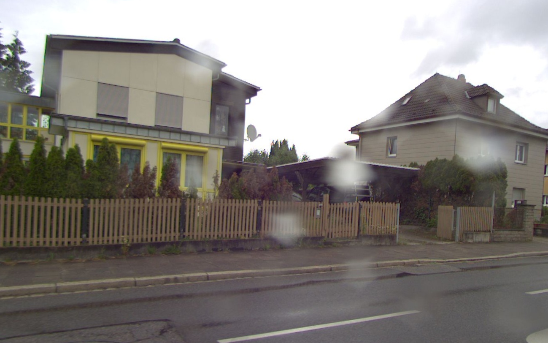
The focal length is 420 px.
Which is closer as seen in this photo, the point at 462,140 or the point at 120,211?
the point at 120,211

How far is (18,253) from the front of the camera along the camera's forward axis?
26.6 feet

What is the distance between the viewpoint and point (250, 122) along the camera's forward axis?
75.7 feet

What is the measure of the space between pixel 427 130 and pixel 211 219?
18824mm

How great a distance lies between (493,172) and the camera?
16187 millimetres

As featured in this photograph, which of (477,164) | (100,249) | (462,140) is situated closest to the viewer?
(100,249)

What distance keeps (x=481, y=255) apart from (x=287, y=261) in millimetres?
6461

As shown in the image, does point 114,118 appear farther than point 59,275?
Yes

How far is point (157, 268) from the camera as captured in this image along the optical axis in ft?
25.4

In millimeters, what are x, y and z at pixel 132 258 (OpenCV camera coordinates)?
(-2942, 1739, 8575)

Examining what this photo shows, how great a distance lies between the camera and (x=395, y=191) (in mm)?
20481

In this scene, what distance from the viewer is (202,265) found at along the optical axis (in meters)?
8.12

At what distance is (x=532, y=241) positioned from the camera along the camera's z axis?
51.1ft

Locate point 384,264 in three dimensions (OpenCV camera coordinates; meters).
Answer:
(2.63, 2.12, 9.70)

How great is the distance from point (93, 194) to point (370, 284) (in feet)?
26.8

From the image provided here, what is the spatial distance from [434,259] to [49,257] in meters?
9.13

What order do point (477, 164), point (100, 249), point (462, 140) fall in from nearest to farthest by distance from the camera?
point (100, 249), point (477, 164), point (462, 140)

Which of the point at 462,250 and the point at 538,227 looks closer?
the point at 462,250

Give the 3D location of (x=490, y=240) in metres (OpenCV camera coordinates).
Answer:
(7.89, 2.42, 14.87)

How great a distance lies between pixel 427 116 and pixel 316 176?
762cm

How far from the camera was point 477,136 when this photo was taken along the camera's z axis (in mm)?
25539

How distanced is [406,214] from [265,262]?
12.6 metres

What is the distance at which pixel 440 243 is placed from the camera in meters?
13.2
